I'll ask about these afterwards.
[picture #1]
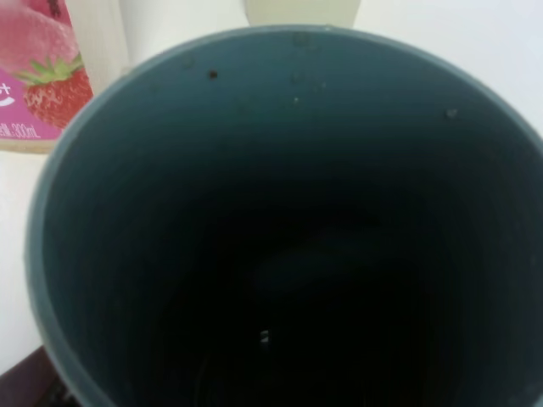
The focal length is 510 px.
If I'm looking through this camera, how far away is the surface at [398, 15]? From where the picture was taken, the surface at [398, 15] is about 36.9 centimeters away.
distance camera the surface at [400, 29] The camera is separated from the surface at [400, 29] by 36.1 centimeters.
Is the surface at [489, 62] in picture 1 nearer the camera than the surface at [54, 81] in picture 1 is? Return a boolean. false
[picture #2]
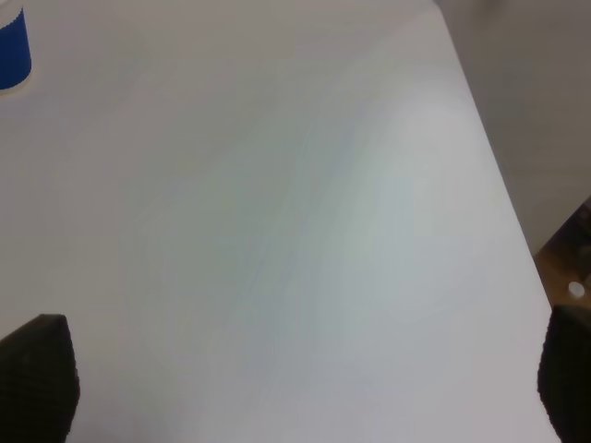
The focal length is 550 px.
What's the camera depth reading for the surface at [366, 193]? The distance between the lens and the surface at [366, 193] is 43.7 centimeters.
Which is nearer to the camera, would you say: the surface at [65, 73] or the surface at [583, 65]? Of the two, the surface at [65, 73] and the surface at [583, 65], the one nearest the camera is the surface at [65, 73].
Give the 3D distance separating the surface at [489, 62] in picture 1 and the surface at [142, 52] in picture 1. The distance of the surface at [489, 62] in picture 1 from the surface at [142, 52] in picture 1 is about 22.9 centimeters.
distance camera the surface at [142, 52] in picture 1 The camera sees the surface at [142, 52] in picture 1 at a depth of 33.2 centimeters.
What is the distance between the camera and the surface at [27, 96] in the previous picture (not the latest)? The surface at [27, 96] in the previous picture (not the latest) sits 23.4 centimeters from the camera.
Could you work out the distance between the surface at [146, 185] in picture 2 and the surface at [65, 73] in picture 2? The real-world distance between the surface at [146, 185] in picture 2 and the surface at [65, 73] in picture 2 is approximately 13.0 centimeters.
